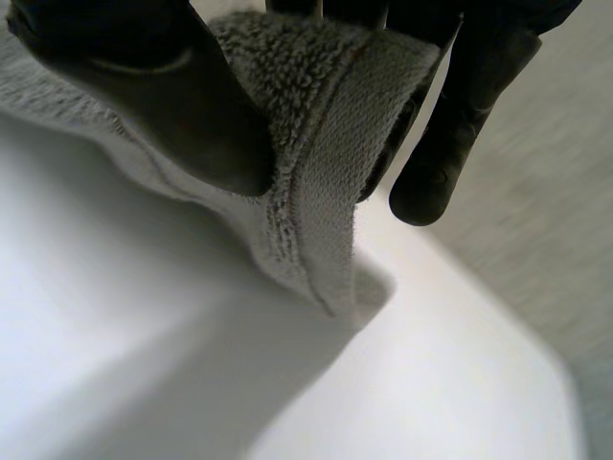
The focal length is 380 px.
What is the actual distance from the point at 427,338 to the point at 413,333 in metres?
0.023

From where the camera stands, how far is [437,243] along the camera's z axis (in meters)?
0.652

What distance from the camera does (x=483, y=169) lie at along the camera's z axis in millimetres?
591

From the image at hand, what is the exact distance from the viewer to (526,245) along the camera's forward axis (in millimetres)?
588

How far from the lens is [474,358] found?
45.4 cm

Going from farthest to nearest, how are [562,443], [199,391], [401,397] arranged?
[562,443] > [401,397] > [199,391]

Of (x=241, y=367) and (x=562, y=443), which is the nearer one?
(x=241, y=367)

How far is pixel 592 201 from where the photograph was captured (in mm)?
532

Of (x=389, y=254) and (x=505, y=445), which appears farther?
(x=389, y=254)

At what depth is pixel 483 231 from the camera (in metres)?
0.615

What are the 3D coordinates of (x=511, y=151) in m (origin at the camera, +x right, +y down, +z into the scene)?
(0.315, -0.113, 0.566)

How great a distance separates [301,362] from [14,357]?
0.185 metres

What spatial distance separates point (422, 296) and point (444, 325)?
0.147 feet

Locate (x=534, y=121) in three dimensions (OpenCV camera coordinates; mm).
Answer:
(336, -153, 541)

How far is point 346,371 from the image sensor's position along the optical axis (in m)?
0.316

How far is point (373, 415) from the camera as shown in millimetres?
300

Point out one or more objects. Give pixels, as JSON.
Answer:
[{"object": "towel", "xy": [325, 163]}]

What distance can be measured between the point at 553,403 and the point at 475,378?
0.167 m
